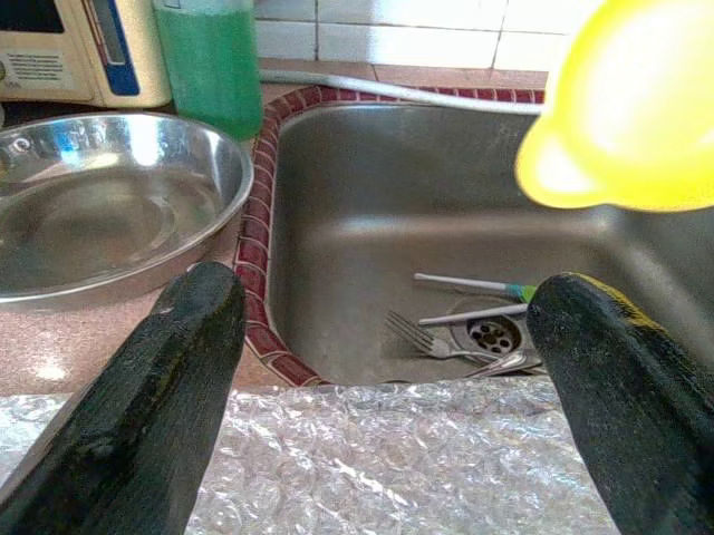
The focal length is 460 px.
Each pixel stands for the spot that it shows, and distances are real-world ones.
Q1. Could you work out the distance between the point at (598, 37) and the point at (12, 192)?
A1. Close to 0.311 metres.

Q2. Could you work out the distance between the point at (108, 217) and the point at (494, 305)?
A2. Close to 0.331 metres.

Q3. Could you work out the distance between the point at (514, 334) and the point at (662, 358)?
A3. Close to 0.360 metres.

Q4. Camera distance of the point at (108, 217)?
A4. About 0.251 metres.

